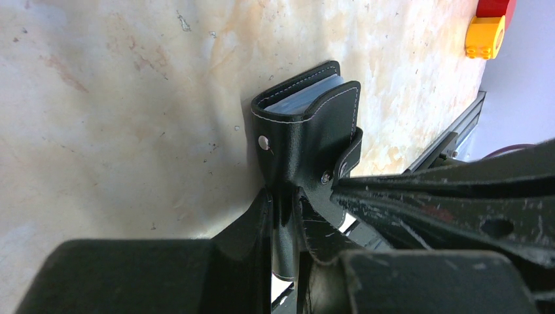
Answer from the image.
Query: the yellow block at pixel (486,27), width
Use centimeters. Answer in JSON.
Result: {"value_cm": 4.7}
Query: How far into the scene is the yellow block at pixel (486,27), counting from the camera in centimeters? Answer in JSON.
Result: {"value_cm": 34.6}
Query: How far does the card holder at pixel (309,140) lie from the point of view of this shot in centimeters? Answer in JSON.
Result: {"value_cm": 12.9}
